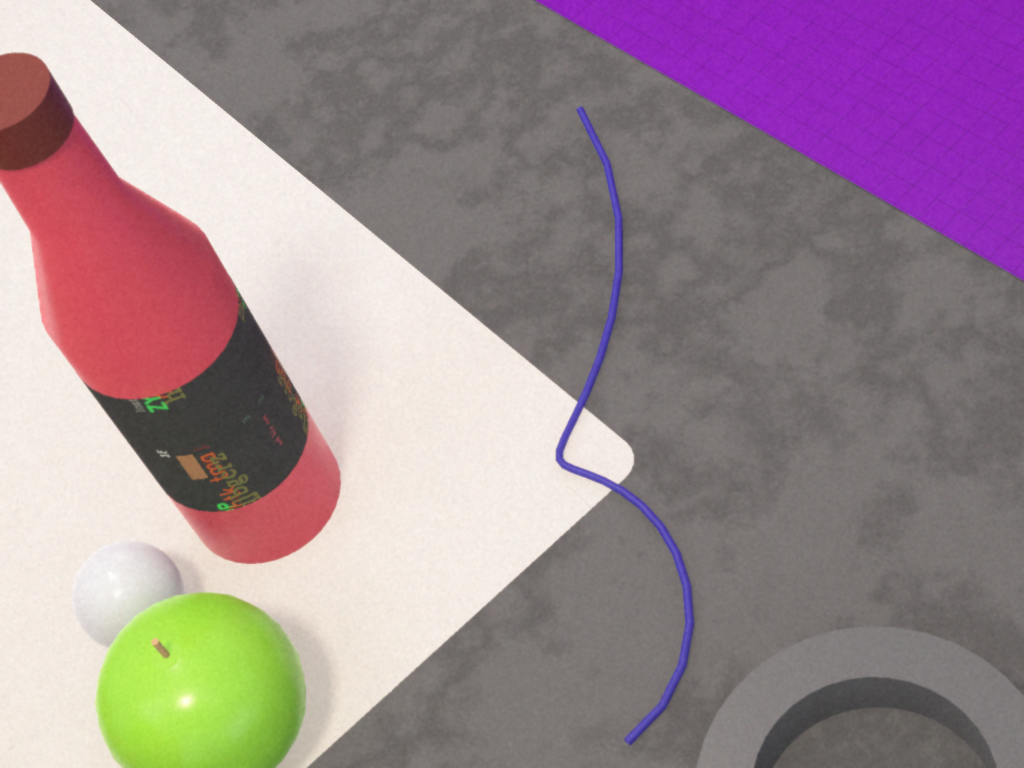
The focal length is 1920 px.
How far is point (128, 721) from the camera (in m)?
0.624
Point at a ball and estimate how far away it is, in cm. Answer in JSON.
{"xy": [122, 587], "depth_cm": 67.7}
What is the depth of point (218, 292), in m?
0.618
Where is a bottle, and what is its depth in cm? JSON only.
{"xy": [161, 335], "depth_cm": 60.3}
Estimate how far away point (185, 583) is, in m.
0.719
